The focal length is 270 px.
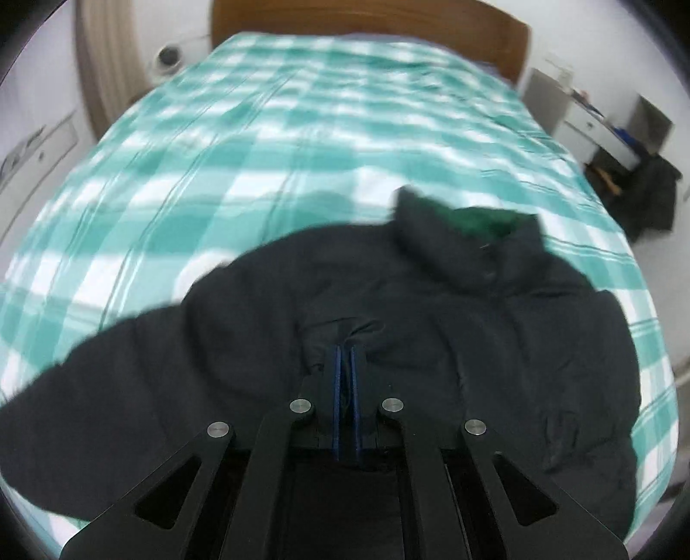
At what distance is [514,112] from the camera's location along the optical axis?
778mm

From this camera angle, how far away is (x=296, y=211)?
300 mm

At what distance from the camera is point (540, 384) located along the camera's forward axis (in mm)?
184

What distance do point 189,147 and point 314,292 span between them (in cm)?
41.1

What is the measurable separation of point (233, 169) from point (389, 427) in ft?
1.324

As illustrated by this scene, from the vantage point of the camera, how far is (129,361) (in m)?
0.153

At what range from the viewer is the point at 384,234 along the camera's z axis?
25.8cm

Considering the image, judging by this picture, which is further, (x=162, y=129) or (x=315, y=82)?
(x=315, y=82)

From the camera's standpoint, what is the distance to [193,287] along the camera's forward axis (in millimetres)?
202

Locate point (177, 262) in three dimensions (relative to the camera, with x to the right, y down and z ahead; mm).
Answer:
(-181, -25, 250)

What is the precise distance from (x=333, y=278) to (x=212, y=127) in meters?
0.461

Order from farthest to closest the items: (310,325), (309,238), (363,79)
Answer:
(363,79), (309,238), (310,325)

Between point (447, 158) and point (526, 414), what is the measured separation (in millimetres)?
462

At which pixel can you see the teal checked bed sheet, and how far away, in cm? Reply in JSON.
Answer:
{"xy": [268, 142], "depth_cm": 40.6}

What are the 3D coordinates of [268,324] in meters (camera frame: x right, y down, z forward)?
(-0.056, 0.029, 0.194)

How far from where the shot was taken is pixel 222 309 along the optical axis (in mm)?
191

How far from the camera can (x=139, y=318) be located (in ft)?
0.580

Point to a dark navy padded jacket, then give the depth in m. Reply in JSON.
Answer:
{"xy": [431, 327], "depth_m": 0.211}

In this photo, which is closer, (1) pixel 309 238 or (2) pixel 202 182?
(1) pixel 309 238
